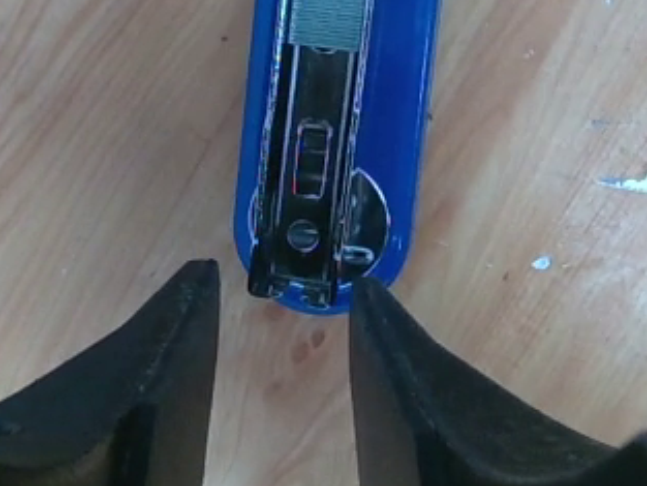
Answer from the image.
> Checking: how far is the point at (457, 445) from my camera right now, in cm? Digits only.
7.2
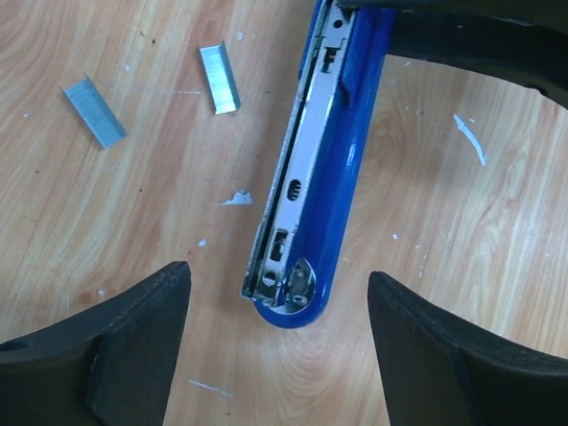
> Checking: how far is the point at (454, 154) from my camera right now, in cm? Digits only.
23.3
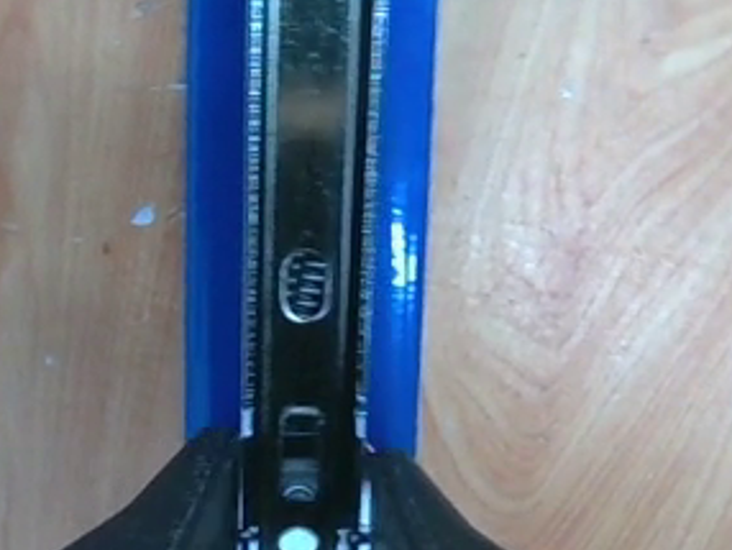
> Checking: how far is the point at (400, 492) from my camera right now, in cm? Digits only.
11.6
